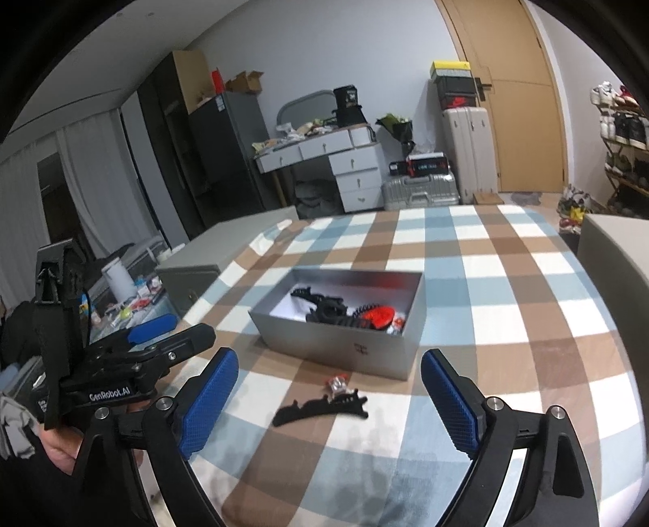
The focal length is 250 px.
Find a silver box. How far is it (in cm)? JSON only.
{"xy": [345, 348], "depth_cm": 23.0}
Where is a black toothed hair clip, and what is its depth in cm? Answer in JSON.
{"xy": [320, 408], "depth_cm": 20.8}
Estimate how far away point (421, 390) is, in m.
0.205
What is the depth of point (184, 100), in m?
1.652
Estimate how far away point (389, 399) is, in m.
0.209
